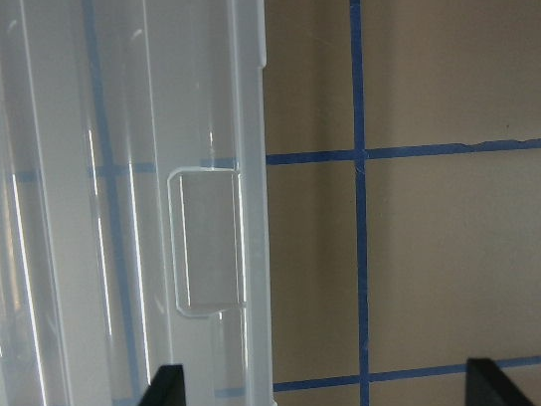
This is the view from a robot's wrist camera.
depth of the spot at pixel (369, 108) 44.1 centimetres
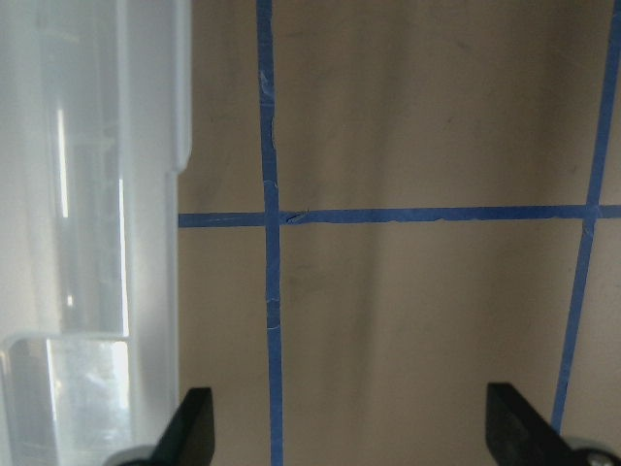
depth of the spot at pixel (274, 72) 29.3 centimetres
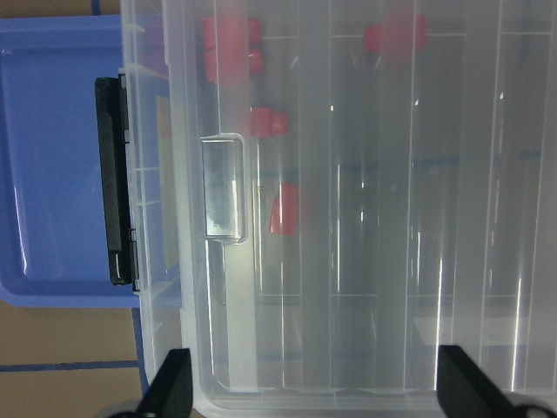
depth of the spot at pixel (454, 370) 13.0 centimetres
